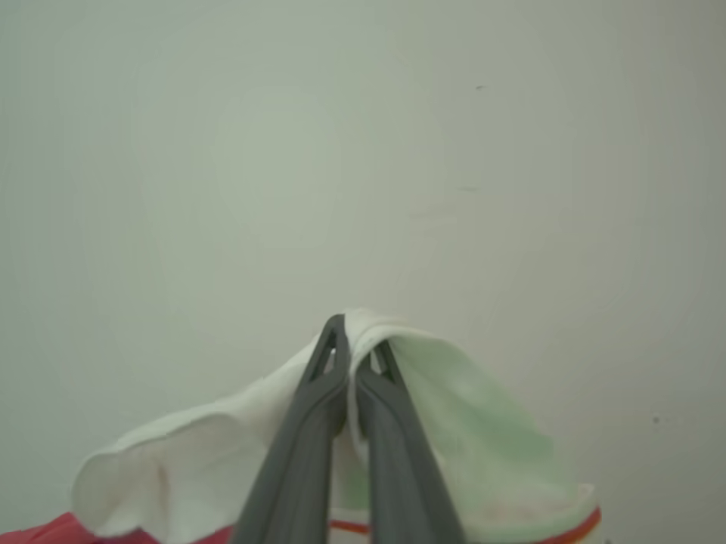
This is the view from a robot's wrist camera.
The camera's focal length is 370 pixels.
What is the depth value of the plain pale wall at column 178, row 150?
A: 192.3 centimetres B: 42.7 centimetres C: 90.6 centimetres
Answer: B
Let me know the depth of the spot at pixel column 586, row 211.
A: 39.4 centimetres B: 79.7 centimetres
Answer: A
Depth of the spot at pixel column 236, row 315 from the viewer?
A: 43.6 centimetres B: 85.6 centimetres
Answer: A
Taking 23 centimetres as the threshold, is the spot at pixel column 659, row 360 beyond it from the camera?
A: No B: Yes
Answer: B
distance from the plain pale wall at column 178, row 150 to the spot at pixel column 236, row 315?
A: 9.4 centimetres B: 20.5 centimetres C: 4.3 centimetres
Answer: B
